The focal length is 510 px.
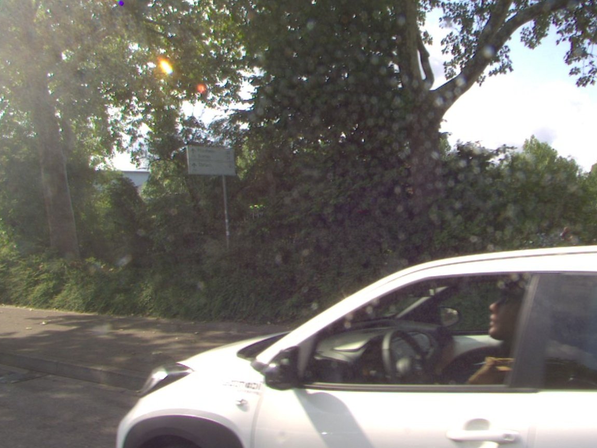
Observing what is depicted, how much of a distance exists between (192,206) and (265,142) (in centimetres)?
228

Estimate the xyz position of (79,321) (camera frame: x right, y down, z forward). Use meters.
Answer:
(-4.31, 1.88, 10.61)

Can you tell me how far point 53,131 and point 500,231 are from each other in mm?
13136

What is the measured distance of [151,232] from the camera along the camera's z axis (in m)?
12.2

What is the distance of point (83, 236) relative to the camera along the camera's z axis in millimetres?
18052

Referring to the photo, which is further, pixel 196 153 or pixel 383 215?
pixel 196 153

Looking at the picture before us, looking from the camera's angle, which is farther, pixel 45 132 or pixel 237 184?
pixel 45 132

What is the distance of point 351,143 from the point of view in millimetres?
9561

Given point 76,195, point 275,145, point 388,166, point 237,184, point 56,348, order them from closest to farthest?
point 56,348 < point 388,166 < point 237,184 < point 275,145 < point 76,195

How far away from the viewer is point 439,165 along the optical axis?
29.4 feet

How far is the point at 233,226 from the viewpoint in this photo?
12621 millimetres

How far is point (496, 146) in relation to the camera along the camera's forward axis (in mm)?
7995

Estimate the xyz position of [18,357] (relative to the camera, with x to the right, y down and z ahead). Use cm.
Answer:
(-400, 186, 778)

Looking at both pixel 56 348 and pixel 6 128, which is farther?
pixel 6 128

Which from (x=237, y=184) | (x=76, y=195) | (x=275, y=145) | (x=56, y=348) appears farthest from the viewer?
(x=76, y=195)

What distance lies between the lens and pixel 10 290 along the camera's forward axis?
14828 mm

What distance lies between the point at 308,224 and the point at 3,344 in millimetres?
5302

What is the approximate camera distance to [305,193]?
9.90 metres

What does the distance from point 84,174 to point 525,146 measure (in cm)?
3613

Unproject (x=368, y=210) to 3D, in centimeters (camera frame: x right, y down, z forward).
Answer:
(121, -24, 867)

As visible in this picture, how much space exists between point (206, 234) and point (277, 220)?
281 centimetres

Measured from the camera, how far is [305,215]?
9.48 m

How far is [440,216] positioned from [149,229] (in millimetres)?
7653
